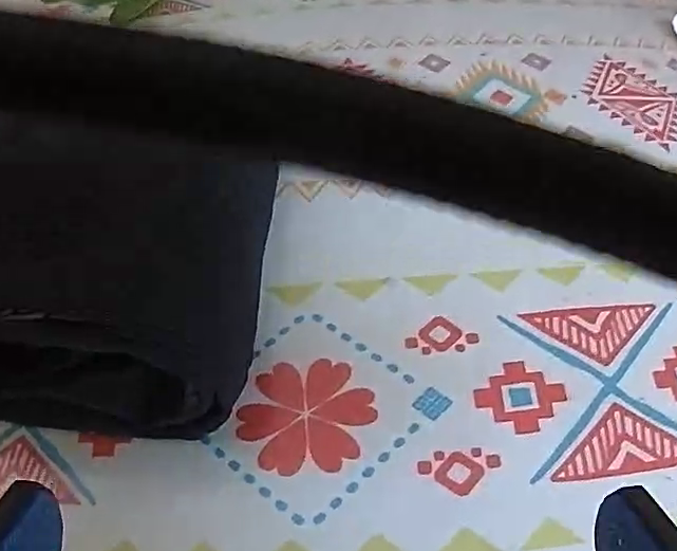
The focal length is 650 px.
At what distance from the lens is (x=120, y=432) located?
23.3 centimetres

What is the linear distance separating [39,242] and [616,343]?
0.787 ft

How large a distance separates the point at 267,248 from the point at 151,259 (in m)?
0.068

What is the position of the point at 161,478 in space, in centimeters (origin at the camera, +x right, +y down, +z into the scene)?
(-6.5, 7.4, 22.4)

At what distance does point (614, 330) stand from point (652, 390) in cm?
3.2

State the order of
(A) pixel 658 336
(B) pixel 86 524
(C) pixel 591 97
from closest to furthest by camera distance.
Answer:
(B) pixel 86 524 < (A) pixel 658 336 < (C) pixel 591 97

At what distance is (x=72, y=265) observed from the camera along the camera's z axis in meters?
0.237

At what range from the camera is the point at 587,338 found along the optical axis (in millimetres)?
254

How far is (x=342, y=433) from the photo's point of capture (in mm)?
234

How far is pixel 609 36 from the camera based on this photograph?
0.429m

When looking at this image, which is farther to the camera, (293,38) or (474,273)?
(293,38)

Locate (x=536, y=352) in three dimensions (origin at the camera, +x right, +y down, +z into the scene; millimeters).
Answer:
(79, 31, 252)

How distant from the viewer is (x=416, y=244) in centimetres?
29.5

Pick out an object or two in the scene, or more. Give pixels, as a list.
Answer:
- thick black cable [445, 143]

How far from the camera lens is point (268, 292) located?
0.921 feet

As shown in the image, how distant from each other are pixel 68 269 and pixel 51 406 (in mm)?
56

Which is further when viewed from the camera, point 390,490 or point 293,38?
point 293,38

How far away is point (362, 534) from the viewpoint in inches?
8.16
